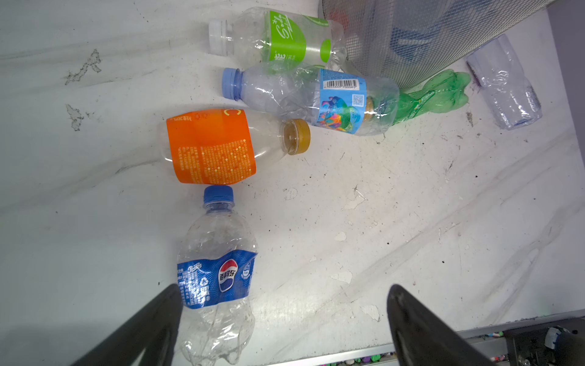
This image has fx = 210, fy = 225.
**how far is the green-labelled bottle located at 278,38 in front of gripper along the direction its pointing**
Approximately 20.7 cm

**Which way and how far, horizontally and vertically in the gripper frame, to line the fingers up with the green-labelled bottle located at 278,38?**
0.6 cm left / 11.6 cm up

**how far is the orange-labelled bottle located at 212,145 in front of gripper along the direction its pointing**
Approximately 12.9 cm

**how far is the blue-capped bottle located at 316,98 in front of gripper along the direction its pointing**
Approximately 16.6 cm

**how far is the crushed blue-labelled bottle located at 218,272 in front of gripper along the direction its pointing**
Approximately 6.9 cm

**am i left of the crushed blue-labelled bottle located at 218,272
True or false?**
False

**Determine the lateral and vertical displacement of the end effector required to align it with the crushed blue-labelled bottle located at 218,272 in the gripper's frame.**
6.0 cm left / 6.4 cm down

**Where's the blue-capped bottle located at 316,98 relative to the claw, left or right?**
Right

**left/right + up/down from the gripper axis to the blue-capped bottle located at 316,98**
3.3 cm right / 6.2 cm up

